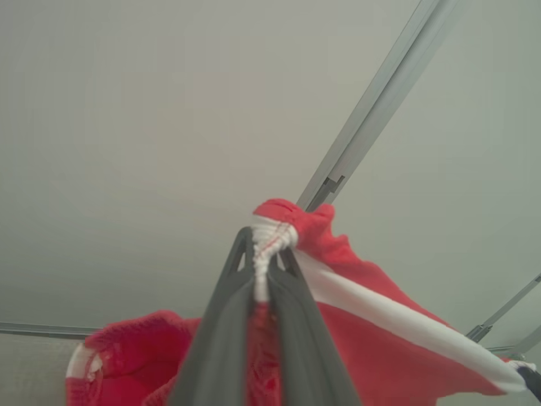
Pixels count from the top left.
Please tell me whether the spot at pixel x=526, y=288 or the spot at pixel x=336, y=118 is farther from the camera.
spot at pixel x=526, y=288

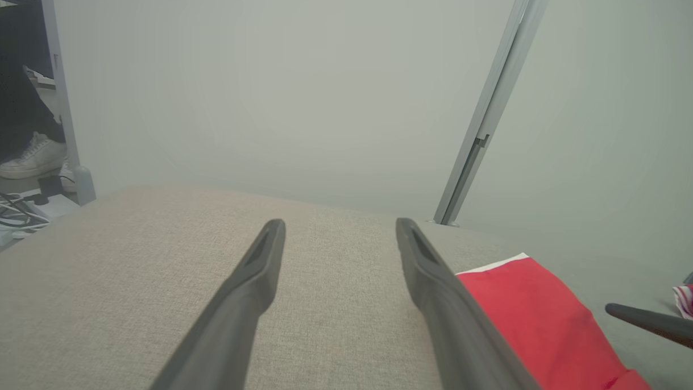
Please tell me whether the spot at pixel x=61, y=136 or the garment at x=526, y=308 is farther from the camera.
spot at pixel x=61, y=136

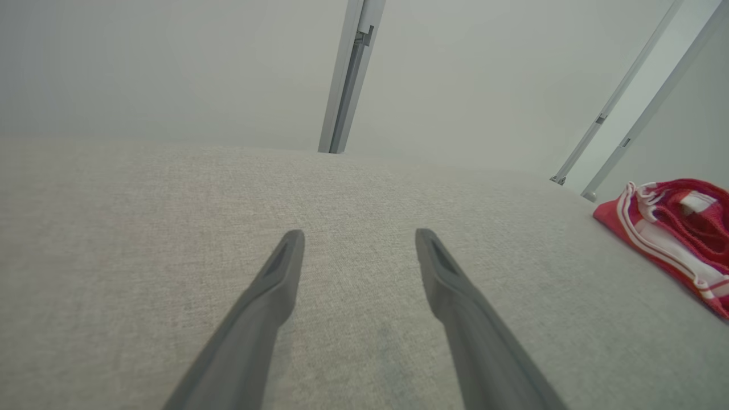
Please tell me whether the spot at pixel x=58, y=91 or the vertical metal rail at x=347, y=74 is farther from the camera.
vertical metal rail at x=347, y=74

